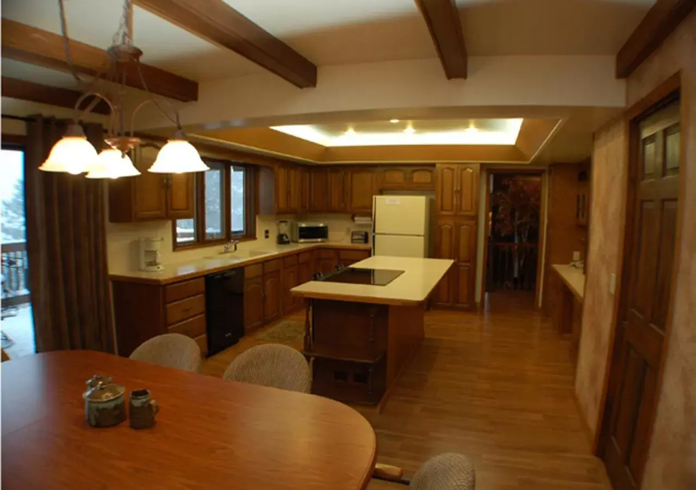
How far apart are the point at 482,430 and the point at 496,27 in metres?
2.43

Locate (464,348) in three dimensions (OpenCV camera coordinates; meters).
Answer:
(1.19, 1.06, 4.82)

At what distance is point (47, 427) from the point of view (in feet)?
5.36

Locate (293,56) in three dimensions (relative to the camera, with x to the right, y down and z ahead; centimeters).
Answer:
(-31, -107, 268)

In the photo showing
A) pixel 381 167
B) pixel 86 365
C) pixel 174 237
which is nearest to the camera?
pixel 86 365

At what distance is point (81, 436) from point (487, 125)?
192 inches

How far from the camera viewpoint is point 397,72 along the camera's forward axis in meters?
2.87

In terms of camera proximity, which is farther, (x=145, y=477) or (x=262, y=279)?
(x=262, y=279)

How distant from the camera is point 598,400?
2.87 metres

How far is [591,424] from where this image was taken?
299 cm

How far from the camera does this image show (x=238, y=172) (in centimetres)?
606

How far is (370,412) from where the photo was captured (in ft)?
11.1

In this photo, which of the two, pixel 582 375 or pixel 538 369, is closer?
pixel 582 375

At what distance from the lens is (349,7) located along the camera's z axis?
2117mm

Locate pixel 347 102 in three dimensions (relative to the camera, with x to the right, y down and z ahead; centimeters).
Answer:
(-1, -90, 298)

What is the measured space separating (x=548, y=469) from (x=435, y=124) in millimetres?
3761

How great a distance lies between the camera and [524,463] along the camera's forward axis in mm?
2738

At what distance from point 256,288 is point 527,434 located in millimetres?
3181

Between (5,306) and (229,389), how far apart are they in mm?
2508

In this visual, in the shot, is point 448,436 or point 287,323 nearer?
point 448,436

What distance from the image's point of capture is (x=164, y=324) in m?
3.86

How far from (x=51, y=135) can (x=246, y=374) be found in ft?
8.10

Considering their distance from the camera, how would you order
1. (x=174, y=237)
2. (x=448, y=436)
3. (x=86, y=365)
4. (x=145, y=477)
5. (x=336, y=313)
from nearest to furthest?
1. (x=145, y=477)
2. (x=86, y=365)
3. (x=448, y=436)
4. (x=336, y=313)
5. (x=174, y=237)
